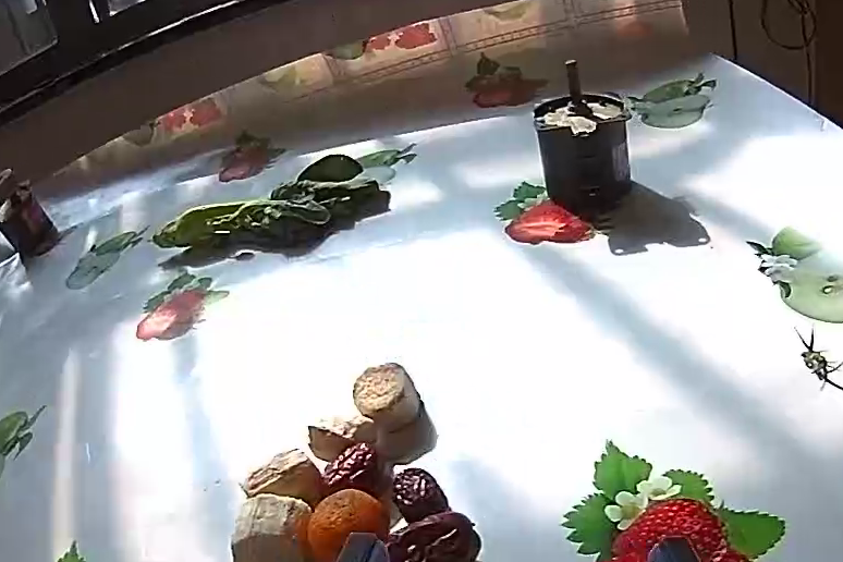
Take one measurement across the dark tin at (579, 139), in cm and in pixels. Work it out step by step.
True span ≈ 5.5 cm
Opposite edges: (538, 142), (626, 136)
Span in the image = √((626 - 538)² + (142 - 136)²) = 88 px
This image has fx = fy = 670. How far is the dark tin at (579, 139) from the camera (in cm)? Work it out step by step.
Depth = focal length × true span / span in the image = 670 × 5.5 / 88 = 41.9 cm
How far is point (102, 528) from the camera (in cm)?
27.8
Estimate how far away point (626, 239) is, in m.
0.38
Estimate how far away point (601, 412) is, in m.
0.28
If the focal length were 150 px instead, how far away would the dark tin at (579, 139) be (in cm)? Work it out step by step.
Depth = focal length × true span / span in the image = 150 × 5.5 / 88 = 9.4 cm
